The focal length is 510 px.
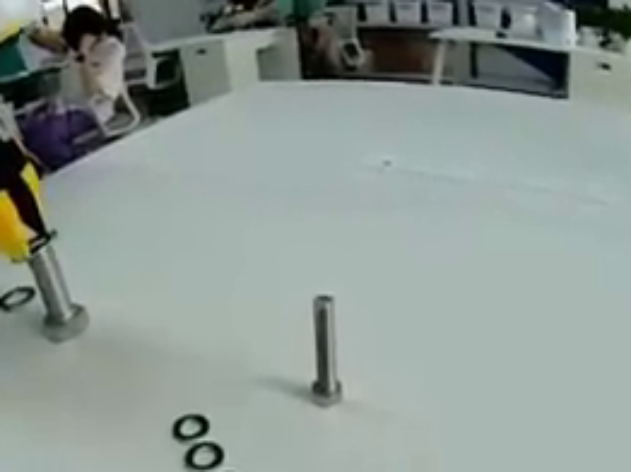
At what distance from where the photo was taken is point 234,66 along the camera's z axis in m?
3.440

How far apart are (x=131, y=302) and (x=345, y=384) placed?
179 mm

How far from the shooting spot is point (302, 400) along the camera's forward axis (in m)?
0.256

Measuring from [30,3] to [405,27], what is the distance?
5.107 meters

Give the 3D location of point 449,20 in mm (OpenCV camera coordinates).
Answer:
(1379, -2133, 4596)

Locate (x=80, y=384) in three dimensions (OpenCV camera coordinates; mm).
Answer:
(-140, 87, 273)

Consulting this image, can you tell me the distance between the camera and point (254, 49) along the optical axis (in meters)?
3.595

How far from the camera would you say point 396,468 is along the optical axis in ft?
0.702

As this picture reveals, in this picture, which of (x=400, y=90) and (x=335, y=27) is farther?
(x=335, y=27)

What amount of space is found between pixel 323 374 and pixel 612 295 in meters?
0.238

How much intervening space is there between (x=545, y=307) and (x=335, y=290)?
0.485 ft

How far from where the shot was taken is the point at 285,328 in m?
0.315

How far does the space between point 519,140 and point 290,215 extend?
0.394 metres

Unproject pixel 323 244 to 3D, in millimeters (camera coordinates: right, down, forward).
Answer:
(7, 7, 415)

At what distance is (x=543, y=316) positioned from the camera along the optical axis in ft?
1.028

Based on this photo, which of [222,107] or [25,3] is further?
[222,107]

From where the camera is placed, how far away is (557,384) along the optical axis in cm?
25.6

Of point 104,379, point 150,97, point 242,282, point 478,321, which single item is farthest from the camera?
point 150,97

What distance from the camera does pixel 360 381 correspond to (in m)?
0.268

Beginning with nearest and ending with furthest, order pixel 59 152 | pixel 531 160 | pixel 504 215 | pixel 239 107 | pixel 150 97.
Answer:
pixel 504 215 < pixel 531 160 < pixel 239 107 < pixel 59 152 < pixel 150 97

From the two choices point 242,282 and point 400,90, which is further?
point 400,90

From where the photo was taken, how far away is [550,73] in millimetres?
4144

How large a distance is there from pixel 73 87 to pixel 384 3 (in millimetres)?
3557
